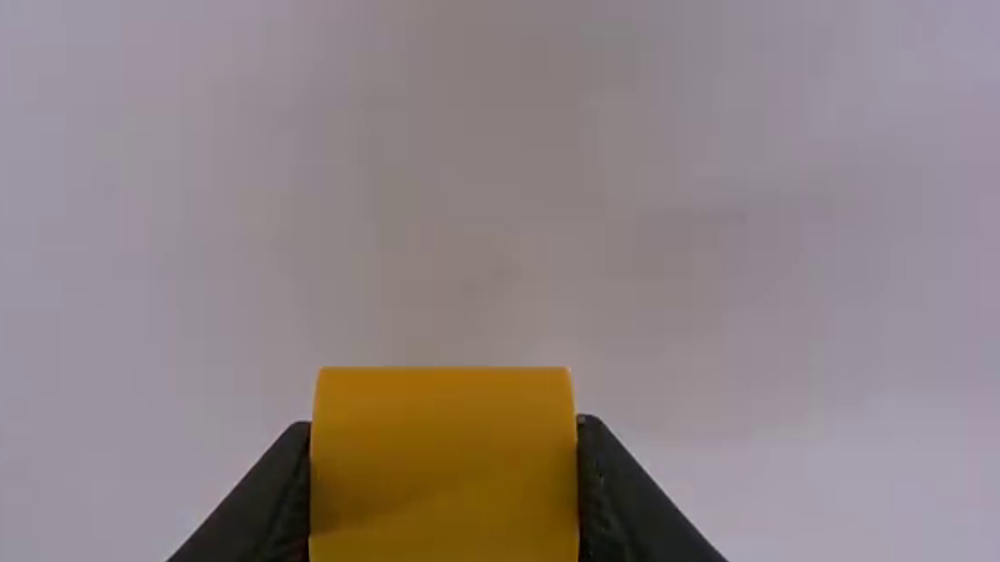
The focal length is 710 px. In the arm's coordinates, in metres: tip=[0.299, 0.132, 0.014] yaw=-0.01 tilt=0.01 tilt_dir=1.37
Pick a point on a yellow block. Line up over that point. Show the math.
Yellow block: pixel (444, 483)
Spot straight below the gripper: (441, 460)
Offset right in the image ≈ 0.001 m
Offset up in the image ≈ 0.007 m (measured in the arm's xy plane; from this camera angle, the point appears below the landing spot)
Image right, in the arm's axes = (cos(yaw), sin(yaw)) = (cos(-0.01), sin(-0.01)) = (1.000, -0.010)
Image up, in the arm's axes = (-sin(yaw), cos(yaw)) = (0.010, 1.000)
Move = offset right * image right + offset up * image up = 0.001 * (1.000, -0.010) + 0.007 * (0.010, 1.000) = (0.001, 0.007) m
New position = tip + move = (0.299, 0.132) + (0.001, 0.007) = (0.300, 0.139) m
Length of the move = sqrt(0.001^2 + 0.007^2) = 0.007 m
Lined up before moving (within 0.02 m)? 0.007 < 0.02, so yes
